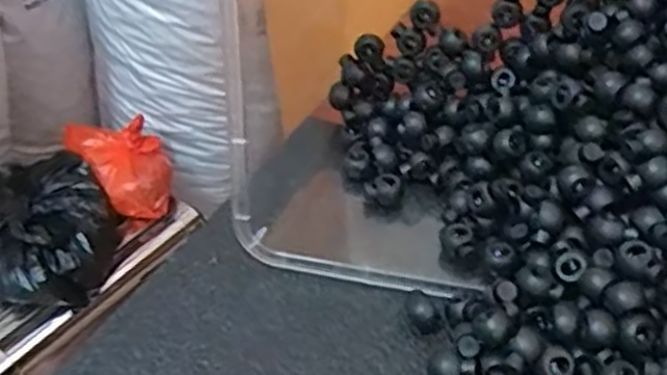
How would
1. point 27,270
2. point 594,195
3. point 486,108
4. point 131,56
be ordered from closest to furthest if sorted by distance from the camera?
point 594,195, point 486,108, point 27,270, point 131,56

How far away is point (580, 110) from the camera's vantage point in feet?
1.269

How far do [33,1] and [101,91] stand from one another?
0.603 ft

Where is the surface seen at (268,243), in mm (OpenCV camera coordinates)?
(-34, 29, 393)

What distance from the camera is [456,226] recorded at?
0.398 meters

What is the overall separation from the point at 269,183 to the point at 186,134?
0.529m

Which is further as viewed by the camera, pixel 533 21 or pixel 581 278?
pixel 533 21

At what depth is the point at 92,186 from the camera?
2.883 ft

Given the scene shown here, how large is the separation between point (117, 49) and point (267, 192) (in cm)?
53.7

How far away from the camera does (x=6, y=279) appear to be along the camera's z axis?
79.8 centimetres

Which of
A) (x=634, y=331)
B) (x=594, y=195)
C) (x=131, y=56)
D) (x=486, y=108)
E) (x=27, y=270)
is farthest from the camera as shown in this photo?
(x=131, y=56)

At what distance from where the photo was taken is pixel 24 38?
938 millimetres

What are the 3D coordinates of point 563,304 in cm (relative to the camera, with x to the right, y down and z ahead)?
(10.4, 5.3, 34.2)

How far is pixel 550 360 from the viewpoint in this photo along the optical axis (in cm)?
32.7

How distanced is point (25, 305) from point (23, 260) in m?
0.053

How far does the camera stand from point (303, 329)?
1.237ft

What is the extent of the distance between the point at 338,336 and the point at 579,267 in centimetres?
12.0

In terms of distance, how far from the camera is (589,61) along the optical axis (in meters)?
0.400

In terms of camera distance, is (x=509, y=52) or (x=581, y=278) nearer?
(x=581, y=278)

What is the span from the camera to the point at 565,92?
38.8 cm

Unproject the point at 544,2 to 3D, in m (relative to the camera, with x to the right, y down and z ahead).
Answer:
(0.119, -0.104, 0.427)

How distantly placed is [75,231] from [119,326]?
17.71 inches

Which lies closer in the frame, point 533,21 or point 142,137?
point 533,21
